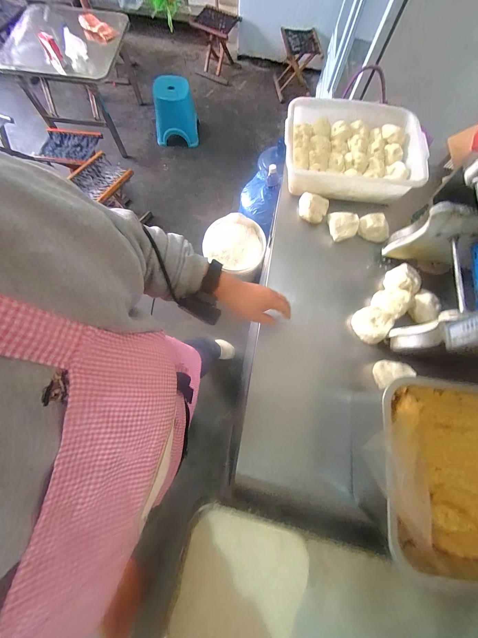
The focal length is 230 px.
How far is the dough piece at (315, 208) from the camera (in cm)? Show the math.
Edge pixels: (313, 193), (313, 225)
Actual size ≈ 8.1 cm
Apparent size = 225 - 193 = 32 px
Depth = focal length * actual size / apparent size = 230 * 8.1 / 32 = 58.2 cm
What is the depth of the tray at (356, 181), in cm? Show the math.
Edge pixels: (285, 152), (429, 152)
Actual size ≈ 38.8 cm
Apparent size = 429 - 285 = 144 px
Depth = focal length * actual size / apparent size = 230 * 38.8 / 144 = 62.0 cm
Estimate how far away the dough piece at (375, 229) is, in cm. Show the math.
Edge pixels: (357, 231), (389, 231)
Actual size ≈ 8.3 cm
Apparent size = 389 - 357 = 32 px
Depth = focal length * actual size / apparent size = 230 * 8.3 / 32 = 59.7 cm
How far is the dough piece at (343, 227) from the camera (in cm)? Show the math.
Edge pixels: (327, 223), (359, 223)
Actual size ≈ 8.2 cm
Apparent size = 359 - 327 = 32 px
Depth = focal length * actual size / apparent size = 230 * 8.2 / 32 = 58.9 cm
